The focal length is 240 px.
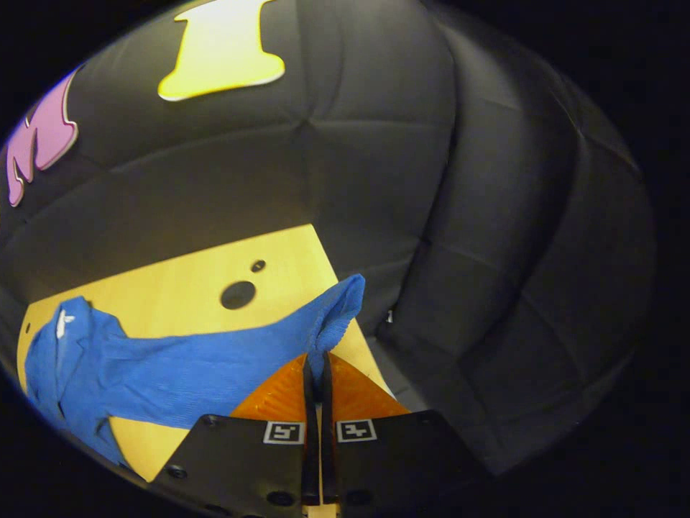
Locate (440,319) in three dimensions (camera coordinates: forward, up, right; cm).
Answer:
(55.3, -17.6, 25.6)

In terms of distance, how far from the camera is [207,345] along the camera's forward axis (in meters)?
0.202

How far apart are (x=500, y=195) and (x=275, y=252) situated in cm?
43.3

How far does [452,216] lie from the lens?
0.451 meters

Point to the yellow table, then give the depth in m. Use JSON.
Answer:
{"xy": [176, 295], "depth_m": 0.280}

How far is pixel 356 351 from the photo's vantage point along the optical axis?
0.211 meters

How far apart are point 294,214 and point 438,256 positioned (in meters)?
0.337

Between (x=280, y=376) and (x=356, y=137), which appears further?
(x=356, y=137)

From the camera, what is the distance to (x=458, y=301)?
0.501m

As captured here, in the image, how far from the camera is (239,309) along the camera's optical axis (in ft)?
0.874

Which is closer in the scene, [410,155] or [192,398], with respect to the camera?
[192,398]

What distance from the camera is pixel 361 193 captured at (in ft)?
1.322

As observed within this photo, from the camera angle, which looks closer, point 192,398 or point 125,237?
point 192,398

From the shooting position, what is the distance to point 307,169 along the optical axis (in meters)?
0.336

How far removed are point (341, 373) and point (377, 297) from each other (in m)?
0.545

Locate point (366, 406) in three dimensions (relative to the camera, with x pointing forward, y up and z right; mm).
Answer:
(79, -70, 11)

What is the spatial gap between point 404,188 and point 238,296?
36.7cm

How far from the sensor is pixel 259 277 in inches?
12.38
